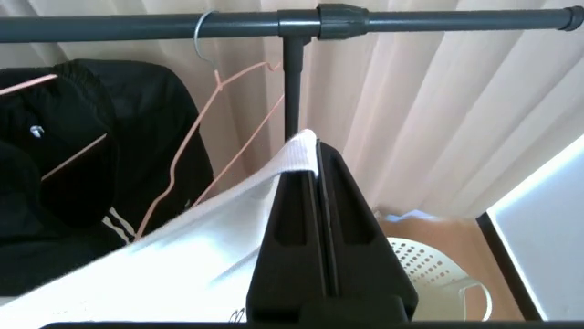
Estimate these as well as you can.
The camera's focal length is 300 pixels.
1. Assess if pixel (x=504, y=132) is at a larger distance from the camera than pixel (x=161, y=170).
Yes
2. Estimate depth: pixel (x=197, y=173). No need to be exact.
Around 0.74 metres
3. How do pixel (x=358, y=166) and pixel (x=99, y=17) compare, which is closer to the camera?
Pixel (x=99, y=17)
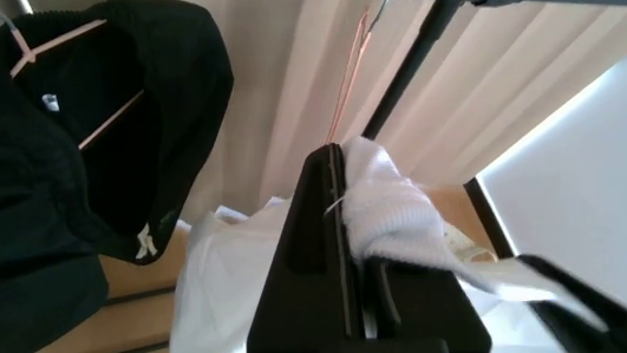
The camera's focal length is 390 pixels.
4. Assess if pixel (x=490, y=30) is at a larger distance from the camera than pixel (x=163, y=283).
No
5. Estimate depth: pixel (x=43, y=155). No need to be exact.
Around 0.31 metres
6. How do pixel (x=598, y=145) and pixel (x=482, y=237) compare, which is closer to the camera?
Pixel (x=598, y=145)
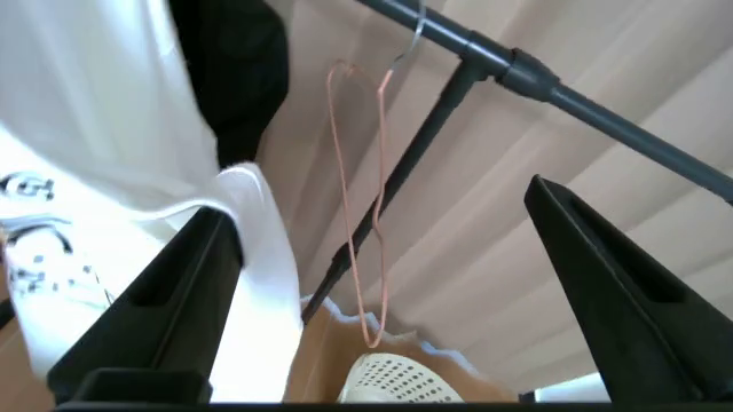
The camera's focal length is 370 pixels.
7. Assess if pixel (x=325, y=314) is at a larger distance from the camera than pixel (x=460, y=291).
Yes
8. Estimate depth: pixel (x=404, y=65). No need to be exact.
Around 0.66 metres
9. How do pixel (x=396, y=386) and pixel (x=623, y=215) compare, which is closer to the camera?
Pixel (x=623, y=215)
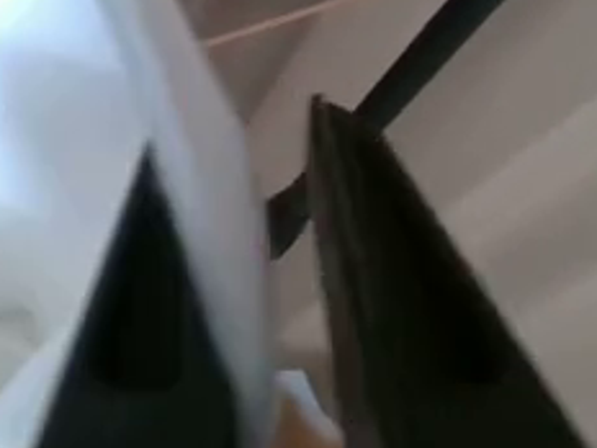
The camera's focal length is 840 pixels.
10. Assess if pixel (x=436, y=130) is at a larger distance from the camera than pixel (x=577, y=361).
No
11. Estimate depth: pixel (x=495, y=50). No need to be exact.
Around 0.75 metres
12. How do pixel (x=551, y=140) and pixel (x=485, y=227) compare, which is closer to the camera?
Pixel (x=551, y=140)
